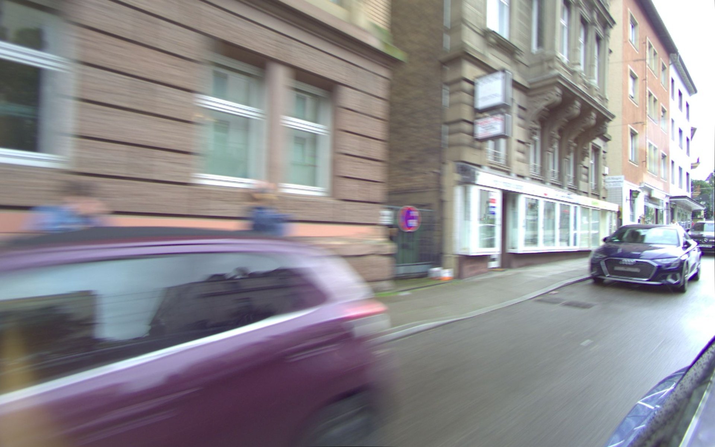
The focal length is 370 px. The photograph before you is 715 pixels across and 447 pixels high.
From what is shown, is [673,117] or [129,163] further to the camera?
[673,117]

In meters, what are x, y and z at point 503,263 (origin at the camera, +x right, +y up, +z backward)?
(4.38, -1.25, -10.77)

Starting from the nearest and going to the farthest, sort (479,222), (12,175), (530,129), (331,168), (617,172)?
(12,175), (331,168), (479,222), (530,129), (617,172)

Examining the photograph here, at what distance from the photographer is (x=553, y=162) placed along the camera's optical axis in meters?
13.4

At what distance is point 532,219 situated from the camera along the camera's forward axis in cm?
1250

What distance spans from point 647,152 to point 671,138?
25.1 ft

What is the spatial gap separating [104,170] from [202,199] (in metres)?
1.14

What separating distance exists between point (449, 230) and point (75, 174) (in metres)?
7.62

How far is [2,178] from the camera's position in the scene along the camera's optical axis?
3696 millimetres

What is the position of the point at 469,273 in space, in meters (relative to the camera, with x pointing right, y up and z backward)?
(2.90, -1.30, -9.17)

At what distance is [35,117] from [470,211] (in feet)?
26.5

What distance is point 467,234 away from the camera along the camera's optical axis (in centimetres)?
933

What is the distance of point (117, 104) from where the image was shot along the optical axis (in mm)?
4337

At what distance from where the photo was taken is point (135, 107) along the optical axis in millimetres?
4468

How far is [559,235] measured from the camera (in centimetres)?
1221

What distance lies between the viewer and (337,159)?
6.60m

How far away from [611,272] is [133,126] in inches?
377

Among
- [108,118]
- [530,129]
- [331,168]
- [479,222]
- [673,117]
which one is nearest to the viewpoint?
[108,118]

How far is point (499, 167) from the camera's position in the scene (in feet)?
34.3

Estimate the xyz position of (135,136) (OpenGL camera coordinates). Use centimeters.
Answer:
(-261, 95, -444)

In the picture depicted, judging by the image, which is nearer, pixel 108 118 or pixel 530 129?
pixel 108 118

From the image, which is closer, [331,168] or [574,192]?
[331,168]

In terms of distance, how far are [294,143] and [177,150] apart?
2.24 m
